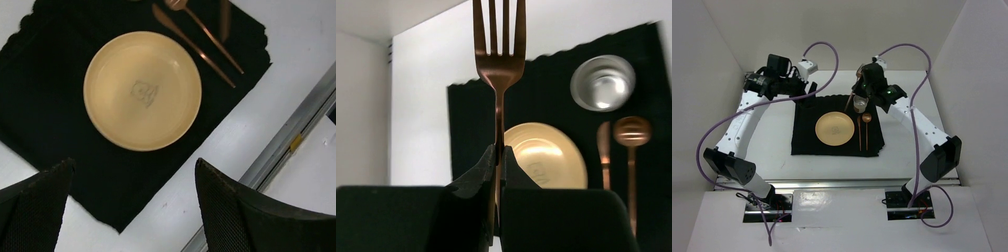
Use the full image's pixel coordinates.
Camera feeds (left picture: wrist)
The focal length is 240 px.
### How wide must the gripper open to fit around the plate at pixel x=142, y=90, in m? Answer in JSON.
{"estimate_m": 0.200}

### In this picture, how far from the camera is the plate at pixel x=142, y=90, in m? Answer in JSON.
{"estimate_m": 0.434}

